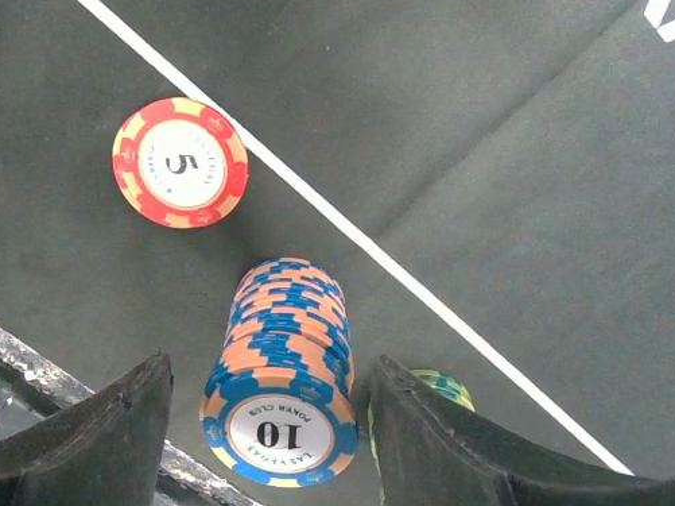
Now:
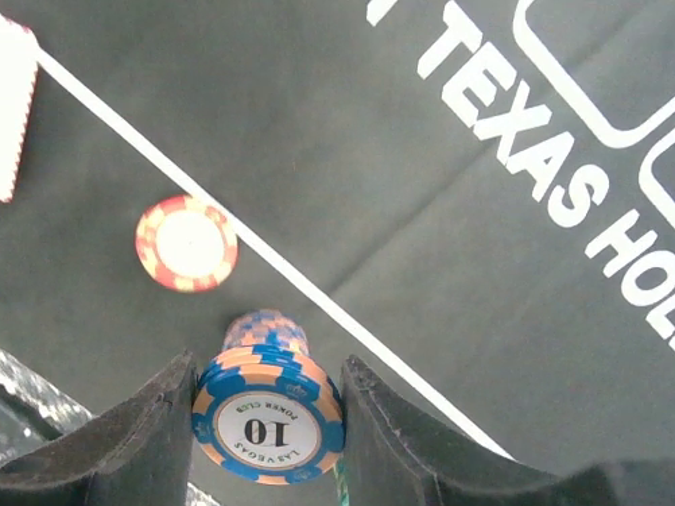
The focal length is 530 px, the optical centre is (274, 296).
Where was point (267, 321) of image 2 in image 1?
[290, 272]
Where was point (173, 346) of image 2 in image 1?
[170, 301]
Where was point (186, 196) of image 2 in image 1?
[176, 98]
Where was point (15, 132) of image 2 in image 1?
out of view
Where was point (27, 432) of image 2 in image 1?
[10, 401]
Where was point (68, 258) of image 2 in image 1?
[30, 187]
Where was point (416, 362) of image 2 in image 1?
[491, 327]
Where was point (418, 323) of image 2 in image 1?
[497, 275]
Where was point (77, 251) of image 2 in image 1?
[40, 178]
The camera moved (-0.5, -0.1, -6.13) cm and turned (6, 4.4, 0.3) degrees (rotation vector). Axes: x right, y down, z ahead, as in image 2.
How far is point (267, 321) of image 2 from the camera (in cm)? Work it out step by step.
Match in image 1: (290, 272)
Lens distortion: small
Without the rotation = (290, 272) rotated by (-6, -4.4, -0.3) degrees = (249, 328)
Disparity in x = 249 - 267 = -18 px
Pixels from centre = 249 - 274 = -25 px
Depth = (focal length · move right - pixels from centre · move ahead) / disparity = (530 · (-0.5) - (-25) · (-6.13)) / (-18) = (-265 - 153.25) / (-18) = -418.25 / (-18) = 23.2 cm
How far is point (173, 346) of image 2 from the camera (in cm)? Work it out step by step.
Match in image 1: (170, 301)
Lens distortion: small
Without the rotation = (170, 301) rotated by (-6, -4.4, -0.3) degrees = (126, 358)
Disparity in x = 126 - 173 = -47 px
Pixels from centre = 126 - 274 = -148 px
Depth = (focal length · move right - pixels from centre · move ahead) / disparity = (530 · (-0.5) - (-148) · (-6.13)) / (-47) = (-265 - 907.24) / (-47) = -1172.24 / (-47) = 24.9 cm
